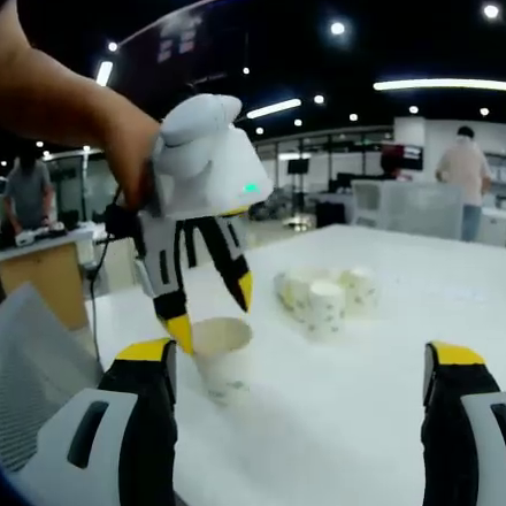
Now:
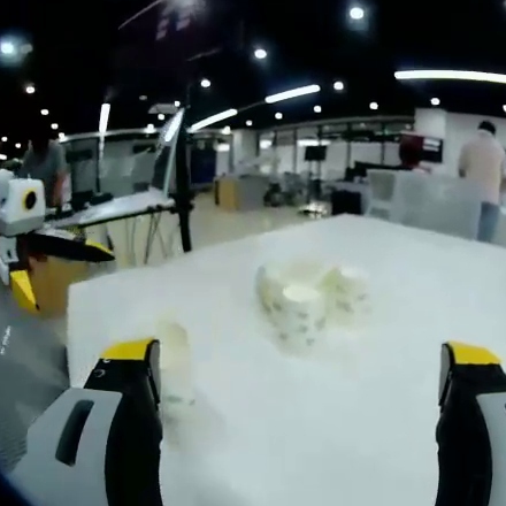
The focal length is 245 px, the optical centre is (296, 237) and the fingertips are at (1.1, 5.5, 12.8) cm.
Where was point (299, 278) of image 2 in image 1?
[318, 277]
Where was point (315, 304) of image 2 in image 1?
[338, 296]
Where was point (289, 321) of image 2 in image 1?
[316, 313]
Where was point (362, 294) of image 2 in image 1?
[372, 289]
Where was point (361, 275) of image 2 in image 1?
[368, 273]
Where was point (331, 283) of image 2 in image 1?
[345, 281]
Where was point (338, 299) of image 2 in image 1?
[353, 294]
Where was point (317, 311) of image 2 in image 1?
[340, 302]
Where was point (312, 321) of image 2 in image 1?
[337, 311]
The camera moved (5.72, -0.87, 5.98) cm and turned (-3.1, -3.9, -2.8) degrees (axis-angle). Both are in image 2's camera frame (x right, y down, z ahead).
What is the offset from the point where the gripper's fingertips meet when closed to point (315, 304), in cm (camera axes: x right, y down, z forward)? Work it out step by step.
Match in image 1: (338, 296)
Lens distortion: small
With the camera's turn undone = (338, 296) rotated by (3.1, 3.9, 2.8) degrees = (352, 285)
Disparity in x = 352 − 315 = 37 px
Pixels from centre = 352 − 296 = 56 px
Depth = (focal length × move right − pixels from centre × move ahead) / disparity = (245 × 5.72 − 56 × 5.98) / 37 = (1401.4 − 334.88) / 37 = 1066.52 / 37 = 28.8 cm
Right of the camera ≈ 2.3 cm
Down from the camera ≈ 8.1 cm
From the fingertips = (right, down, depth) − fingertips = (2.3, 8.1, 28.8) − (1.1, 5.5, 12.8) = (1.2, 2.6, 16.0) cm
Between the fingers? no
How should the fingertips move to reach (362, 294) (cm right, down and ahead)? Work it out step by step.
Match in image 1: (372, 289)
Lens distortion: small
With the camera's turn undone = (372, 289) rotated by (3.1, 3.9, 2.8) degrees = (387, 280)
Disparity in x = 387 − 362 = 25 px
Pixels from centre = 387 − 296 = 91 px
Depth = (focal length × move right − pixels from centre × move ahead) / disparity = (245 × 5.72 − 91 × 5.98) / 25 = (1401.4 − 544.18) / 25 = 857.22 / 25 = 34.3 cm
Right of the camera ≈ 9.7 cm
Down from the camera ≈ 8.4 cm
From the fingertips = (right, down, depth) − fingertips = (9.7, 8.4, 34.3) − (1.1, 5.5, 12.8) = (8.6, 2.9, 21.5) cm
Between the fingers? no
